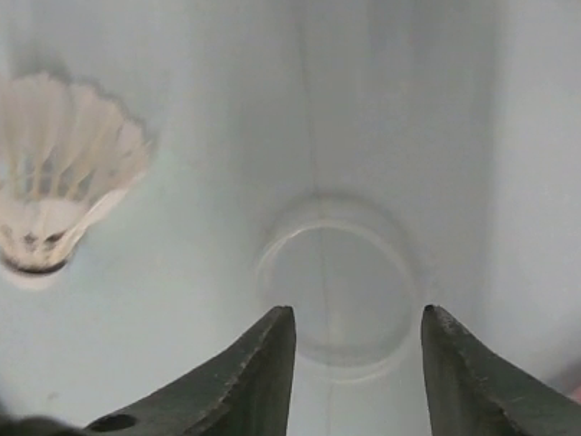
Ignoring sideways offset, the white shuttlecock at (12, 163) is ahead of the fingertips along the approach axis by 58 millimeters.
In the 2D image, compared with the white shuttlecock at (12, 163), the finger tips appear lower.
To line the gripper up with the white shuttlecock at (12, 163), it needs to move 113 millimeters to the left.
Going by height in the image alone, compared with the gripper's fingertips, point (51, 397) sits lower.
